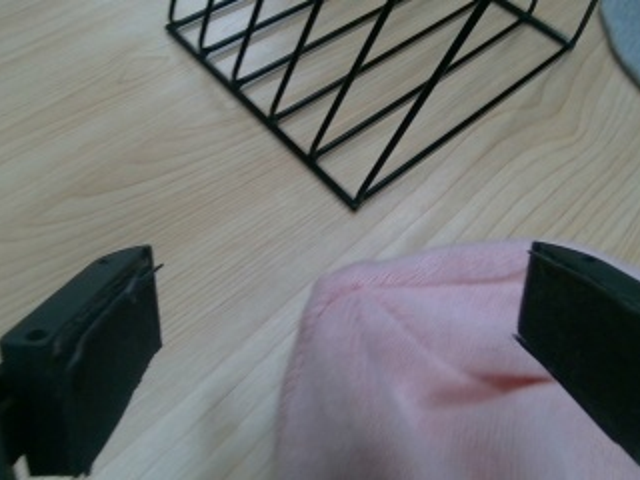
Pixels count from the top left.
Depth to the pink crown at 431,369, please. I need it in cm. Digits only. 16.8
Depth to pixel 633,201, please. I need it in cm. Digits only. 22.3
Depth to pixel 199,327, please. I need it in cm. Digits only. 17.0
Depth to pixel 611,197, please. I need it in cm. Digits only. 22.3
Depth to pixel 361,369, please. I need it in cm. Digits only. 16.7
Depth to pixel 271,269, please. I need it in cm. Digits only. 18.5
